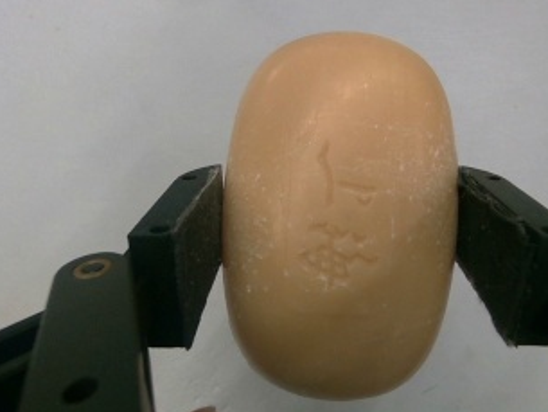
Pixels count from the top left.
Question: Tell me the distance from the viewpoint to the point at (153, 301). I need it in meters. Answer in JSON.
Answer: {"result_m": 0.077}

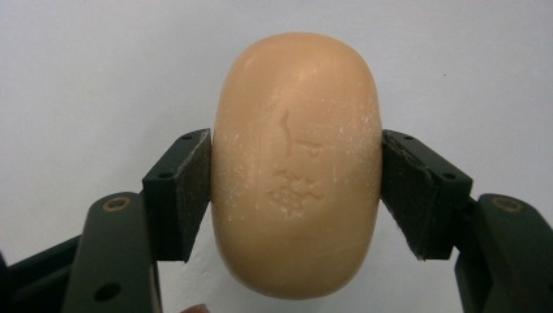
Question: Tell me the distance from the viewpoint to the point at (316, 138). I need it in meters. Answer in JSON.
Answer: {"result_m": 0.083}

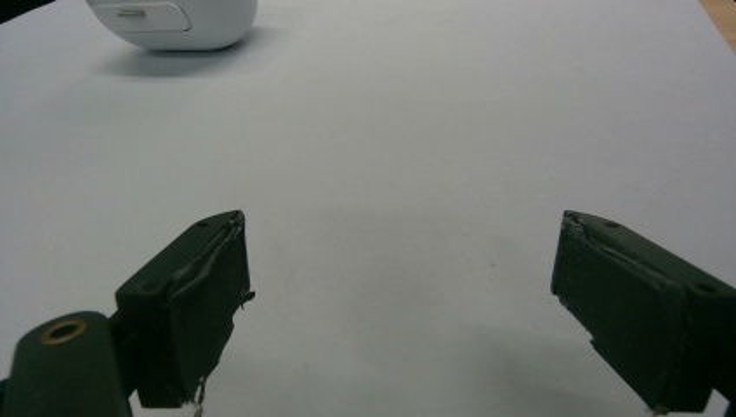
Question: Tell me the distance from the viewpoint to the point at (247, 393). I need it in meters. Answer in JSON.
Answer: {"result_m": 0.122}

